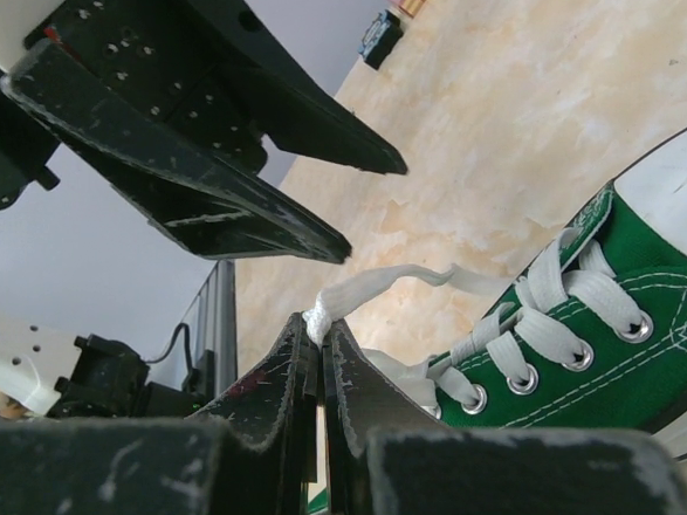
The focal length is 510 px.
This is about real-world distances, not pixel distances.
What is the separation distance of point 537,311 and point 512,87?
21.1 centimetres

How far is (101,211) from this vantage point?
2.417 feet

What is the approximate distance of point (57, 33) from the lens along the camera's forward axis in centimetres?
16.7

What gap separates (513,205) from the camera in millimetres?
276

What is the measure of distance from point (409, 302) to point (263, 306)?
0.843 feet

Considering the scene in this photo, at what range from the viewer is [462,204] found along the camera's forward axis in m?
0.318

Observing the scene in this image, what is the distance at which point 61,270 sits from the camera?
2.522ft

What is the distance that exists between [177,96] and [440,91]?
26.3cm

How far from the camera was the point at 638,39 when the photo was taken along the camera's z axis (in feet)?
0.819

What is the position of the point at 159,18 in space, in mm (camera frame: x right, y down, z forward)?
(-69, -90, 187)

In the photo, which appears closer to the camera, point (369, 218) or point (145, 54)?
point (145, 54)

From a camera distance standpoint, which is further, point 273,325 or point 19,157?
point 273,325

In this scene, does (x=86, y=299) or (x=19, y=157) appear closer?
(x=19, y=157)

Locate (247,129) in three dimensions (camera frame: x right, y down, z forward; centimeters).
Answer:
(-4.3, -5.8, 22.7)

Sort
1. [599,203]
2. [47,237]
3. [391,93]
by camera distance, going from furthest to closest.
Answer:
[47,237] > [391,93] > [599,203]

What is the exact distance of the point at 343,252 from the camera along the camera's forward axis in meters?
0.177

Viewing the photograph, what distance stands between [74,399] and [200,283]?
37.9cm

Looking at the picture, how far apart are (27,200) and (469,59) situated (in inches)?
25.17

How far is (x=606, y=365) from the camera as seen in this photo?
14.4cm

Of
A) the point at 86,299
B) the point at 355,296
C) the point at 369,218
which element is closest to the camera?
the point at 355,296

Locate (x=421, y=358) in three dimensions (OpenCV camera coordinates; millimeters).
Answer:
(44, 57, 287)

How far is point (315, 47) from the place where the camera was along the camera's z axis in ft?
2.213

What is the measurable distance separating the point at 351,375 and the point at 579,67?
0.838 ft
